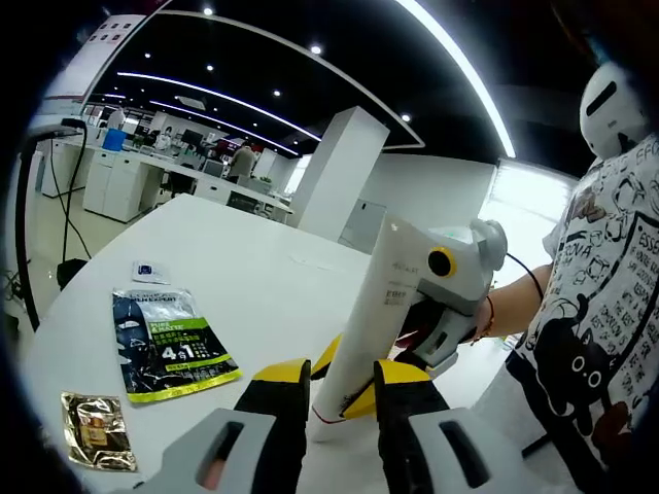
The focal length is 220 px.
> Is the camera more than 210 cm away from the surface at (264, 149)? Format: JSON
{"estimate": true}
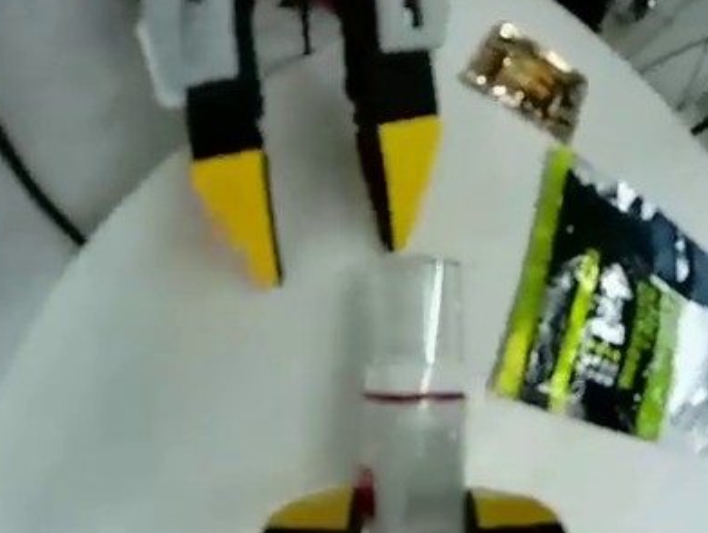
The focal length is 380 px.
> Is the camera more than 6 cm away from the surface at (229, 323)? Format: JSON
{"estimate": true}
